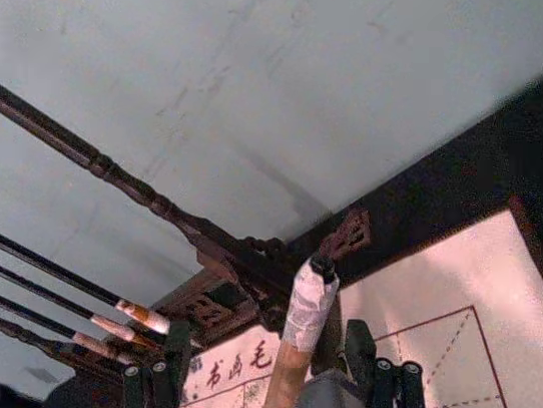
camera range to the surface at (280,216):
41.1 centimetres
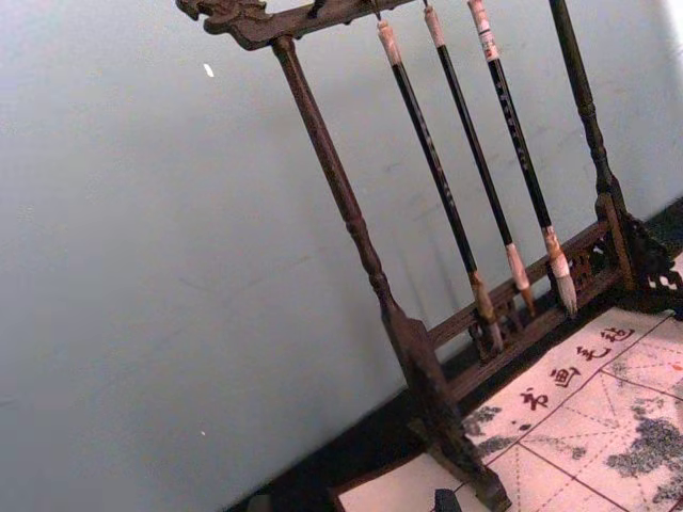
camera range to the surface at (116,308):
34.6 centimetres
